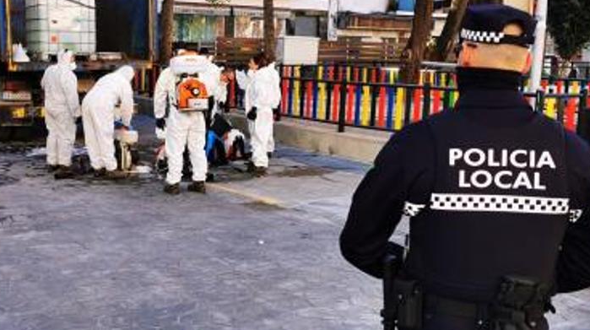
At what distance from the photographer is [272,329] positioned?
18.2 feet

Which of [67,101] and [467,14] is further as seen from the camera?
[67,101]

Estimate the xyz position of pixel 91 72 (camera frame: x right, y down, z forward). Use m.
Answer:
(-3.59, -1.64, 14.79)

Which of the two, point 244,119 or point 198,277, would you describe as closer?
point 198,277

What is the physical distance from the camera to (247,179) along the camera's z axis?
38.5ft

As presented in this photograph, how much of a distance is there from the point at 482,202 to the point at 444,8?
44695mm

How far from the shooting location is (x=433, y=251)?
275 centimetres

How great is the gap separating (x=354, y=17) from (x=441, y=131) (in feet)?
138

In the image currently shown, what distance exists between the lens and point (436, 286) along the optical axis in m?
2.73

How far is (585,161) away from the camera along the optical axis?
2862 mm

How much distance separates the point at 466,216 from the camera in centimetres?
269

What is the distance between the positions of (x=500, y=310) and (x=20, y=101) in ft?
43.2

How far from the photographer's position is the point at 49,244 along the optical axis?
299 inches

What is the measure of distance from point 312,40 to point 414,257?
2140 cm

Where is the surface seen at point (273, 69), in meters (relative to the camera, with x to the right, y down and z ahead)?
(-0.31, -1.38, 12.29)

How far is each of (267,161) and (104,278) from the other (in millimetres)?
6429

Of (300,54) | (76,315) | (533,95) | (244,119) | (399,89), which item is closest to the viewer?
(76,315)

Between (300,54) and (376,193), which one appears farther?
(300,54)

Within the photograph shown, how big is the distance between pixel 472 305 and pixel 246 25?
1589 inches

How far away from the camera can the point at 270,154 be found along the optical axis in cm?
1385

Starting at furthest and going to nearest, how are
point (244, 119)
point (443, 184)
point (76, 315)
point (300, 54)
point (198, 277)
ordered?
point (300, 54) > point (244, 119) > point (198, 277) > point (76, 315) > point (443, 184)

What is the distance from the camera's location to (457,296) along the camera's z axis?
270cm

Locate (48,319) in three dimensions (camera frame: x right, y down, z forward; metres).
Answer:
(-1.64, 1.03, 5.56)
